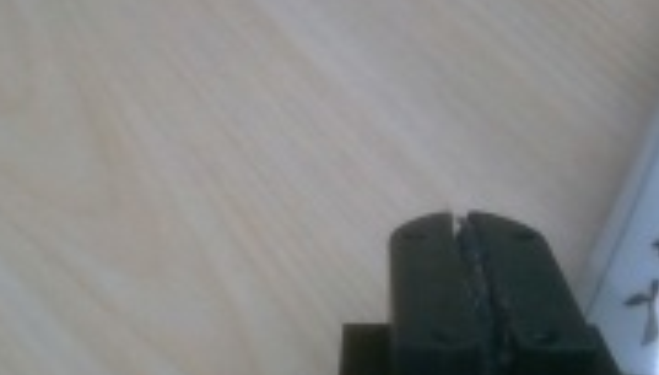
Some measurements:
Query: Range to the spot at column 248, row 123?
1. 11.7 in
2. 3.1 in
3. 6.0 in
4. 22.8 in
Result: 3.
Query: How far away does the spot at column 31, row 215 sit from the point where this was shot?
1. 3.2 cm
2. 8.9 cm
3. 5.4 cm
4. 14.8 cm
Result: 4.
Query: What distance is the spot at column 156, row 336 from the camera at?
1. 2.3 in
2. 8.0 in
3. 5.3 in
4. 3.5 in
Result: 3.
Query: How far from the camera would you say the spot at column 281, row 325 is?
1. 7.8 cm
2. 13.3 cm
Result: 2.
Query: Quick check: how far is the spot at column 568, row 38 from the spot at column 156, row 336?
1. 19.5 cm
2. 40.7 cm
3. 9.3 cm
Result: 3.
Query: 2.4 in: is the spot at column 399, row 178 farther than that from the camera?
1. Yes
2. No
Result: 1.
